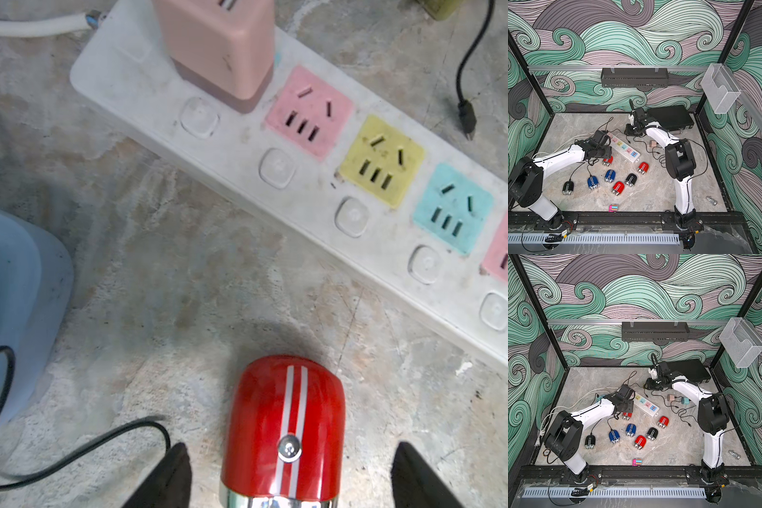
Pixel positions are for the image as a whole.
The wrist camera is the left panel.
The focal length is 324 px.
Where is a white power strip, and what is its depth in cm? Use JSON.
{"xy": [334, 255], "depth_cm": 15.7}
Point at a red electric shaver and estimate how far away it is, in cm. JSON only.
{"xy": [285, 440], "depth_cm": 14.4}
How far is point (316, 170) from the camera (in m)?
0.157
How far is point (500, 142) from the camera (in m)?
0.202
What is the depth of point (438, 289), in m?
0.158
